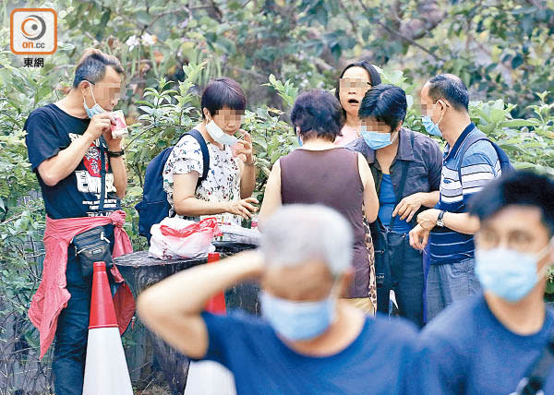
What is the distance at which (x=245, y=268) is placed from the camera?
3.84 m

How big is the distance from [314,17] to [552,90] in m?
2.58

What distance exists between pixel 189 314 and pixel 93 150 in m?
4.86

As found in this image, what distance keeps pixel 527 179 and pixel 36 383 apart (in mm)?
6262

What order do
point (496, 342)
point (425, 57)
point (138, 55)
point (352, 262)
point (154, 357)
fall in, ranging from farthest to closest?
1. point (425, 57)
2. point (138, 55)
3. point (154, 357)
4. point (352, 262)
5. point (496, 342)

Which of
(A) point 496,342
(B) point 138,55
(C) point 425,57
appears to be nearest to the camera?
(A) point 496,342

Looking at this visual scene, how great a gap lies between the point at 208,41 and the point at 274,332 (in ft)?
44.3

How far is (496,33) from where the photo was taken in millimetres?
18875

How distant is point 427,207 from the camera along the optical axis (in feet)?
29.1

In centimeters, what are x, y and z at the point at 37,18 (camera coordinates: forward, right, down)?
(1386, -191, -142)

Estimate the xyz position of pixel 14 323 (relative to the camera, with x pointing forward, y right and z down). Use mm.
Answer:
(9977, -1504, 721)

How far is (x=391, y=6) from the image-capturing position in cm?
1978

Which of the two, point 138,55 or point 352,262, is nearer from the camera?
point 352,262

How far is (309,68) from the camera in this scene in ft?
66.6

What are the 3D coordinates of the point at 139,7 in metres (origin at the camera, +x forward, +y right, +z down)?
(18.45, -1.45, -2.01)

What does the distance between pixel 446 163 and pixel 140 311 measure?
4.24 meters

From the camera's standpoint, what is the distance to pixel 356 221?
25.3ft

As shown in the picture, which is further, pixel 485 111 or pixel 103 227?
pixel 485 111

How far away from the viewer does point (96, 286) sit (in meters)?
8.48

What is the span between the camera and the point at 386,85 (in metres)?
8.66

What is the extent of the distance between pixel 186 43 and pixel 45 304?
29.6ft

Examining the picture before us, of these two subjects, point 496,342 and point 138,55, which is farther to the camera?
point 138,55

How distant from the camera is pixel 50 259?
8.62 meters
